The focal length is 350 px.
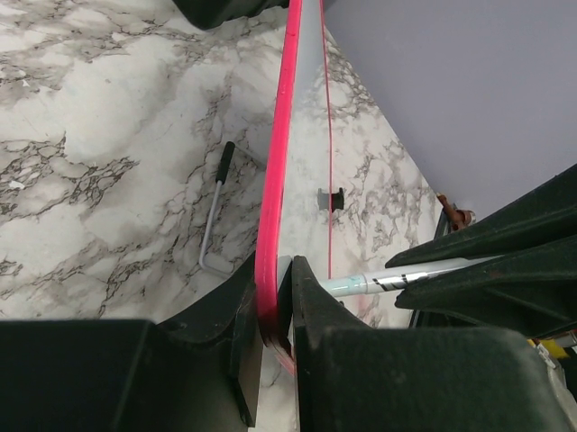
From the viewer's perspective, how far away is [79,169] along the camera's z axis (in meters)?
0.27

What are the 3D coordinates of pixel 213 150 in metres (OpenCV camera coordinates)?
(-0.082, -0.074, 0.374)

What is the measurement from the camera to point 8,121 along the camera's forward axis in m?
0.25

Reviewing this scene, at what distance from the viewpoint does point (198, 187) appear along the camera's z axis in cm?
34.4

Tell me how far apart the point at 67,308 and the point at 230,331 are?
212mm

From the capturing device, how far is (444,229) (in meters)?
0.74

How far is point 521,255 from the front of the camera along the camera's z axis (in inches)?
5.60

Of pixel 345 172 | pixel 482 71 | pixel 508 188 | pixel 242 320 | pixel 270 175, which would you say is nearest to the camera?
pixel 242 320

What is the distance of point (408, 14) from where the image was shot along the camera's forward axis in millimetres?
659

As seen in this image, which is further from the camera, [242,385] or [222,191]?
[222,191]

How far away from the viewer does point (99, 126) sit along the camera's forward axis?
0.30 metres

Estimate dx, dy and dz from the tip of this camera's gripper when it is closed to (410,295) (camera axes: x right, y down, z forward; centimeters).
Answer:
(5.8, 1.4, 0.2)

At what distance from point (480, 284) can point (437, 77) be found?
0.66 m

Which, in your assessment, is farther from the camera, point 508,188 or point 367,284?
point 508,188

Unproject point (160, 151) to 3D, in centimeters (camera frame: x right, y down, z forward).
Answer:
(-12.2, -6.4, 32.7)

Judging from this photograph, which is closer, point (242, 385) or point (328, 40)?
point (242, 385)

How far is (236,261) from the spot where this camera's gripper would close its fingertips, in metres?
0.20

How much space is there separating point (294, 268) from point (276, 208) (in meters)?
0.02

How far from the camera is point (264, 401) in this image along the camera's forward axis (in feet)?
1.01

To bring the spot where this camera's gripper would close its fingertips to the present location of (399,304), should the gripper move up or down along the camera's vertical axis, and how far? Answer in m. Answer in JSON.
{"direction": "down", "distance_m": 0.018}

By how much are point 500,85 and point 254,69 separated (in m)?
0.47

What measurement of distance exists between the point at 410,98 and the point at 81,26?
609mm

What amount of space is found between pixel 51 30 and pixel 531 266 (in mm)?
383

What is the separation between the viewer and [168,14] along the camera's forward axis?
40.2cm

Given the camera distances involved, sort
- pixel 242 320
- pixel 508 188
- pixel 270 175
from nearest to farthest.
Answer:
1. pixel 242 320
2. pixel 270 175
3. pixel 508 188

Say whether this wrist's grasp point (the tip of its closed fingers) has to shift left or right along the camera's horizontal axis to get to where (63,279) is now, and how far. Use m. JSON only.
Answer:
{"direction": "left", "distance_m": 0.148}

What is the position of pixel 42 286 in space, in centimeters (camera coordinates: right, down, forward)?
(-16.2, 4.3, 22.8)
